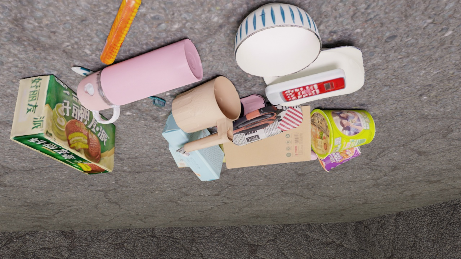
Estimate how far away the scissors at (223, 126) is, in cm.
65.8
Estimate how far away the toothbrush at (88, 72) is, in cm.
60.3
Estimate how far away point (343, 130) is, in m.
0.707
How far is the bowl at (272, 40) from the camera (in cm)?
45.6
